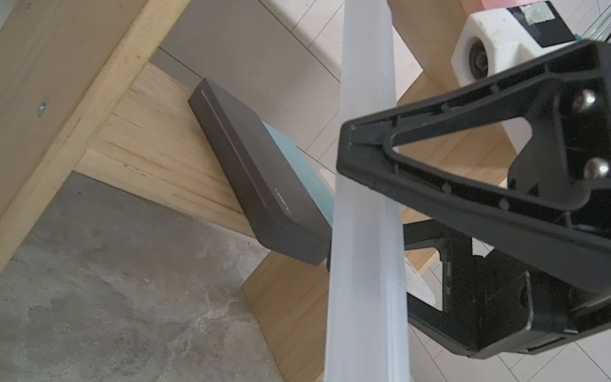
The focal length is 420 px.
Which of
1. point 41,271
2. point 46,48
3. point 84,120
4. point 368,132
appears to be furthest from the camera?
point 41,271

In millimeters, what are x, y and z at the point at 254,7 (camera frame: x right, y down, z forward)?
(-64, -233, 603)

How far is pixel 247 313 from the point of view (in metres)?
0.596

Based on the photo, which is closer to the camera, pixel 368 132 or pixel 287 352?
pixel 368 132

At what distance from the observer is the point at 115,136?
263 mm

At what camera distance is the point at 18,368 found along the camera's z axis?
353 millimetres

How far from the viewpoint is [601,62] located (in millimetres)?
119

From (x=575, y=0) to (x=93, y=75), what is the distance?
91.0 centimetres

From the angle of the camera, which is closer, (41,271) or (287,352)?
(41,271)

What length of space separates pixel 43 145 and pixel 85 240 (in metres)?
0.305

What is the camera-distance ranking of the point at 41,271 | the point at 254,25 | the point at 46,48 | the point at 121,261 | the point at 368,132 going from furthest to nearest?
the point at 254,25 > the point at 121,261 > the point at 41,271 > the point at 46,48 > the point at 368,132

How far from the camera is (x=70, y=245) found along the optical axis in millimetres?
481

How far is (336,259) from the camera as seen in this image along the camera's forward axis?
0.113 meters

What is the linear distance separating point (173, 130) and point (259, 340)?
1.089 ft

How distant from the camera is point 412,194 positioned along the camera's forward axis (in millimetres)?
118

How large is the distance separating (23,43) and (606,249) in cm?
35.2

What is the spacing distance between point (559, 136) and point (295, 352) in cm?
47.9

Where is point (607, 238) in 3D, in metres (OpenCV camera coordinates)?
(0.083, 0.012, 0.102)

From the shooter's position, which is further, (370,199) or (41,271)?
(41,271)

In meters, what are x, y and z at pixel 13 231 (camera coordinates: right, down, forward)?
(-0.144, 0.020, 0.238)

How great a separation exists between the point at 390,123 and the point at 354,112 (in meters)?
0.018

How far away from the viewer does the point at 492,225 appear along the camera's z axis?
11.3 centimetres

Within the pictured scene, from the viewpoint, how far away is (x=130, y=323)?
45.1 centimetres
